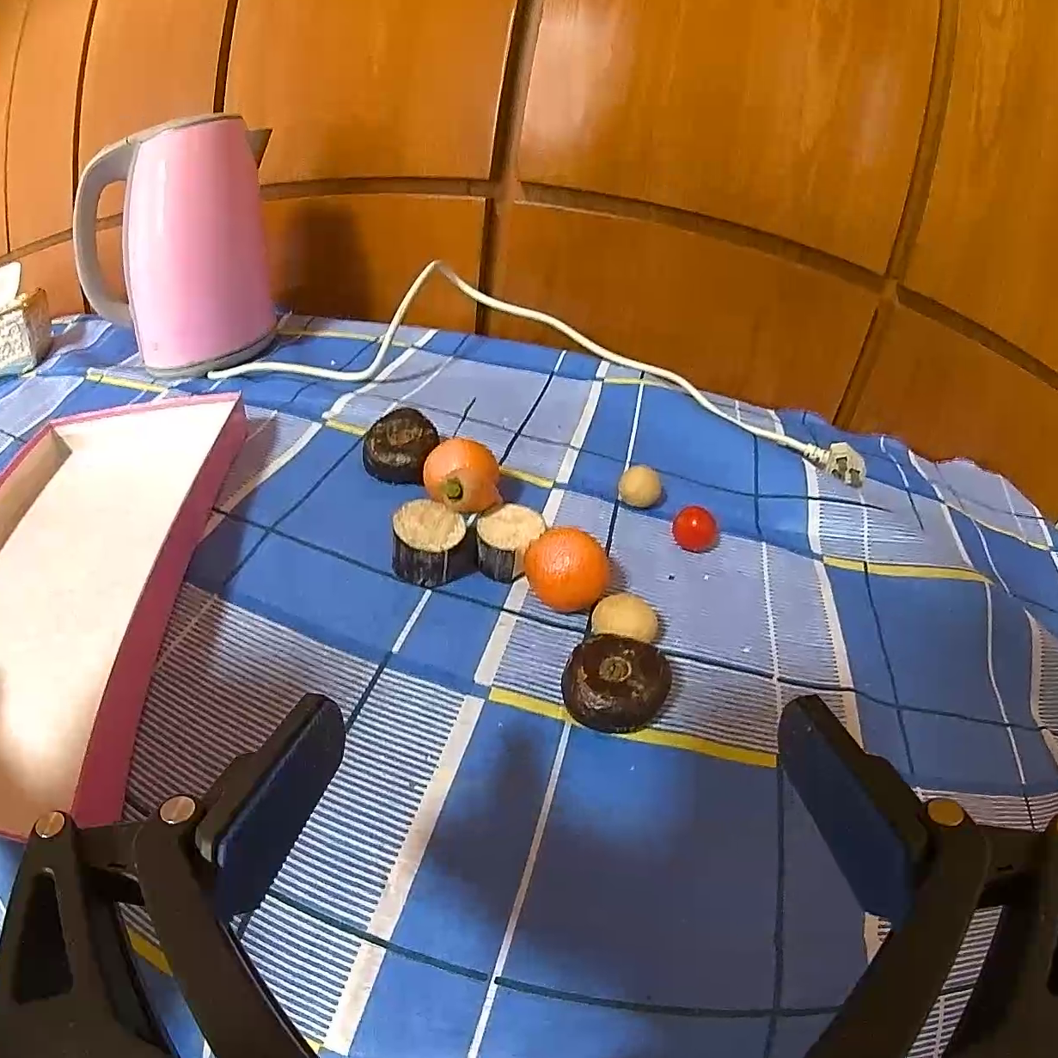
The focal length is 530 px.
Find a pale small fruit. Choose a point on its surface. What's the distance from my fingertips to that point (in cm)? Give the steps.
Where the fingertips would meet: pixel (565, 685), depth: about 12.9 cm
Pale small fruit: pixel (626, 616), depth: about 22.1 cm
Forward = object depth - fingertip depth = 22.1 - 12.9 = 9.2 cm
Right of the fingertips: about 2.6 cm
Down from the fingertips: about -0.4 cm
Straight-line distance = sqrt(forward^2 + right^2 + down^2) = sqrt(9.2^2 + 2.6^2 + (-0.4)^2) = 9.6 cm
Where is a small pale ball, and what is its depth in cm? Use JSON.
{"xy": [640, 486], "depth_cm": 30.6}
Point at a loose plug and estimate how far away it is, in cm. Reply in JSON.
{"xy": [843, 464], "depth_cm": 37.4}
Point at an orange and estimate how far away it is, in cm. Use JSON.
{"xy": [462, 474], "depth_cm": 24.5}
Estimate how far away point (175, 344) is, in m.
0.341
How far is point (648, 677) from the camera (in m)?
0.193
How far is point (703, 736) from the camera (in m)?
0.199
